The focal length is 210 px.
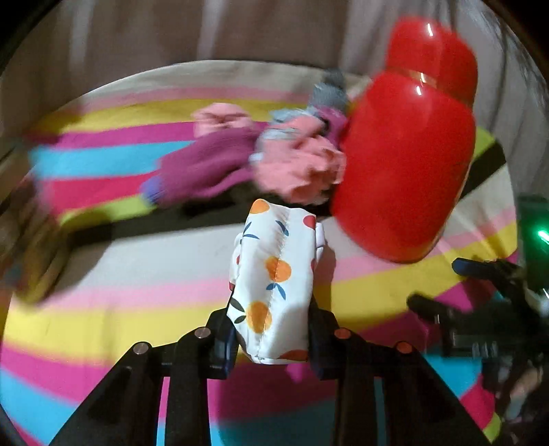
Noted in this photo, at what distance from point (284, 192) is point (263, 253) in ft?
0.309

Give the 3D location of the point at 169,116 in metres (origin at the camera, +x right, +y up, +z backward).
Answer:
(-0.178, 0.211, -0.304)

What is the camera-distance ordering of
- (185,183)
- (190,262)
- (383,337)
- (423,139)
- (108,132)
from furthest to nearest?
(108,132) > (185,183) > (190,262) > (383,337) > (423,139)

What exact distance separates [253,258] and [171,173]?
159 millimetres

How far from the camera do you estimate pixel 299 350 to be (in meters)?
0.085

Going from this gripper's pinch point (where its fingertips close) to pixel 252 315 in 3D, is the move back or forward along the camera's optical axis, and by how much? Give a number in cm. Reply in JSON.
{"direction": "back", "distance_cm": 3.9}

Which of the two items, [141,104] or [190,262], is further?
[141,104]

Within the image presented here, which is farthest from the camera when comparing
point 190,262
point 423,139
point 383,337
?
point 190,262

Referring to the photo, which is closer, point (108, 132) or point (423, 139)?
point (423, 139)

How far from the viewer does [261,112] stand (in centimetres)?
34.7

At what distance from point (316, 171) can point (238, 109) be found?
21.6cm

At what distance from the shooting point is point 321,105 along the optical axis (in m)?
0.272

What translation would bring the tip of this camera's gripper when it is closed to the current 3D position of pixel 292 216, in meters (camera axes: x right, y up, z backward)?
(0.014, 0.047, -0.003)

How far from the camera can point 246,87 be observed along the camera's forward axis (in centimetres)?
31.4

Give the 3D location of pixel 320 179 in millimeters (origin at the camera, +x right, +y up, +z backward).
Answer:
(49, 53, -193)

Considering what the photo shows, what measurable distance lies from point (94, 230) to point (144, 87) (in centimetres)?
26.5

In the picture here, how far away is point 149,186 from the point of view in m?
0.204

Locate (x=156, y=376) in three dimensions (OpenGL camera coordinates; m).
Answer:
(-0.044, -0.054, -0.060)

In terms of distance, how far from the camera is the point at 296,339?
0.087 meters

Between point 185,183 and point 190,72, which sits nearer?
point 185,183

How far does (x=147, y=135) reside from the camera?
0.963 feet

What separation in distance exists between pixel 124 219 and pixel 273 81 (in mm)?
336

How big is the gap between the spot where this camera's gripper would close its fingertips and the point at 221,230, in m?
0.093

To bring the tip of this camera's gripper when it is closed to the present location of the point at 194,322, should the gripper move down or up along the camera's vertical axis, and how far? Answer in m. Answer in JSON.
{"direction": "down", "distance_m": 0.026}

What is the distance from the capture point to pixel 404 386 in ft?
0.151

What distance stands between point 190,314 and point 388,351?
128mm

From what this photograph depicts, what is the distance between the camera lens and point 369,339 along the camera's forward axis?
0.139 meters
